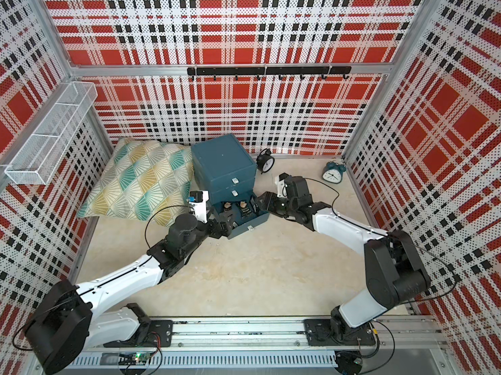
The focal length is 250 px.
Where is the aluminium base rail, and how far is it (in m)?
(394, 342), 0.679 m
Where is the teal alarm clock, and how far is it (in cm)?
(333, 172), 109.2 cm
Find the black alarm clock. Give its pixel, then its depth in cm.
(265, 161), 112.3 cm
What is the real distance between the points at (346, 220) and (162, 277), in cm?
45.4
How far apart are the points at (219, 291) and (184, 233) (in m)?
0.356
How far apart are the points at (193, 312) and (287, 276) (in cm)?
34.1
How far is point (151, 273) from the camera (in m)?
0.553
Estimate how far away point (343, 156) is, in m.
1.267
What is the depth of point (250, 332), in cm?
76.6
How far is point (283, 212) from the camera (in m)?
0.796
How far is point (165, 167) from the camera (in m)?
0.992
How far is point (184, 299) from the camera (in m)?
0.820
